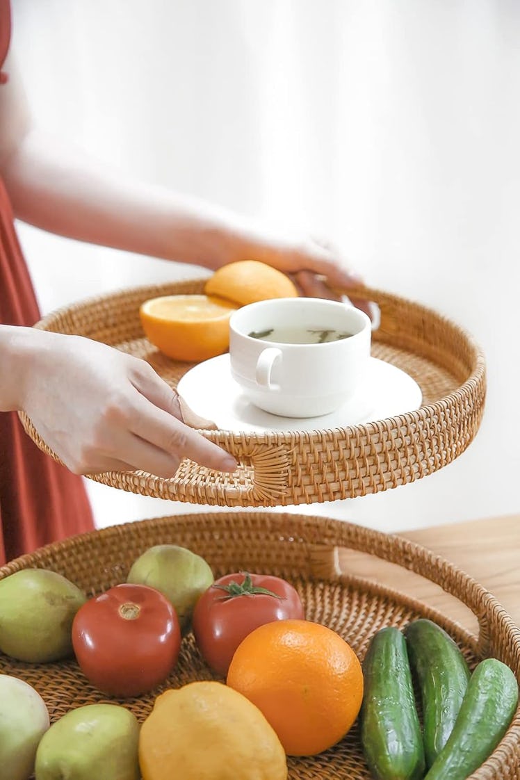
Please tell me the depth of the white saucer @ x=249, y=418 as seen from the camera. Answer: 0.849 meters
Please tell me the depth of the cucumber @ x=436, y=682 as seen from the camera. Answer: 0.866 meters
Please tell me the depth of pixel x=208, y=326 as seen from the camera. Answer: 0.956 meters
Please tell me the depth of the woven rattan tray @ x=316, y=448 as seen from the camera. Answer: 0.771 meters
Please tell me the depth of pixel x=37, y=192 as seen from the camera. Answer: 1.107 meters
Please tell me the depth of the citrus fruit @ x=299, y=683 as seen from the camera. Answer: 0.814 meters
